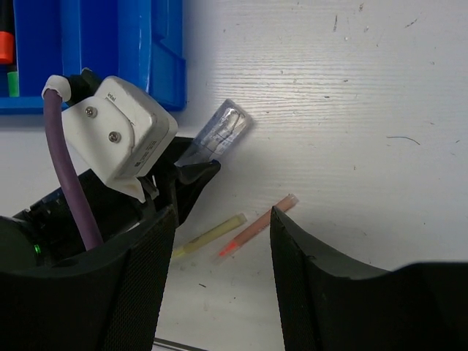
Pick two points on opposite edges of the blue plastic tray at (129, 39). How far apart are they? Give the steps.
Actual size ≈ 17.8 cm
Opposite edges: (17, 57), (182, 57)
Size in pixels = 182 − 17 = 165 px
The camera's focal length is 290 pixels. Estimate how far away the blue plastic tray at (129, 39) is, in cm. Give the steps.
Distance = focal length × actual size ÷ size in pixels = 290 × 17.8 ÷ 165 = 31.3 cm
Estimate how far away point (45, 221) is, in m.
0.190
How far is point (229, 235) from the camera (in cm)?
31.9
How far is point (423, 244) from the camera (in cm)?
26.6
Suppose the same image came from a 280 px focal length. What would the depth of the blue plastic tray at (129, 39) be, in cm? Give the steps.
Distance = focal length × actual size ÷ size in pixels = 280 × 17.8 ÷ 165 = 30.2 cm
